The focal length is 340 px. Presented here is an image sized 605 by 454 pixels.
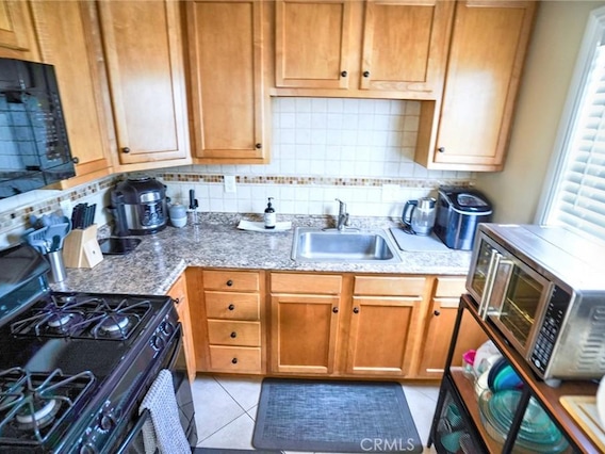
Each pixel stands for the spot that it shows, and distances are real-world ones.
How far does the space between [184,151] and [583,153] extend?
1882 mm

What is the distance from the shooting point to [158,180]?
7.03 feet

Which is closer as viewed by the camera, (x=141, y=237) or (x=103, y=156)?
(x=103, y=156)

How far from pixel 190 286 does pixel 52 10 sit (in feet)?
4.24

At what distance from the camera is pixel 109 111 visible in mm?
1580

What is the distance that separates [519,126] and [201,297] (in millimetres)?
1919

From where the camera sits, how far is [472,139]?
183cm

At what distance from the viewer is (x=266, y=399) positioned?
1962 millimetres

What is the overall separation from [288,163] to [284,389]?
1.41 meters

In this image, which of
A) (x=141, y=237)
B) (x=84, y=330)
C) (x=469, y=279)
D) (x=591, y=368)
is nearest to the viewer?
(x=591, y=368)

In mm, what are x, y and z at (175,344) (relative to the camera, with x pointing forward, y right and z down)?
(1337, -509, 470)

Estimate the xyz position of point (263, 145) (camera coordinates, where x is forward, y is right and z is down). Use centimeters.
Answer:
(186, -22, -45)

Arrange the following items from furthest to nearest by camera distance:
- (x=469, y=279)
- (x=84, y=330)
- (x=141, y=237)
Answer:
(x=141, y=237) > (x=469, y=279) > (x=84, y=330)

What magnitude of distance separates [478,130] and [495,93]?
193mm

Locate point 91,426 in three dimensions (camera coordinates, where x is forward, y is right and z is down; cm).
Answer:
(85, -54, 51)

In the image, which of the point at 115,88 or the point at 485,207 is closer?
the point at 115,88

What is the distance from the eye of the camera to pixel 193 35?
1.68m

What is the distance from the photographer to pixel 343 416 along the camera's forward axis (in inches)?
73.8

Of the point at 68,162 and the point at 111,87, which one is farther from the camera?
the point at 111,87

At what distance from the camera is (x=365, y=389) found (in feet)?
6.72

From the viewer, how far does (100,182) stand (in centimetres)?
198

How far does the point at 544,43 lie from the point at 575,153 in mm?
579

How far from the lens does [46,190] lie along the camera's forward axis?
1542 mm
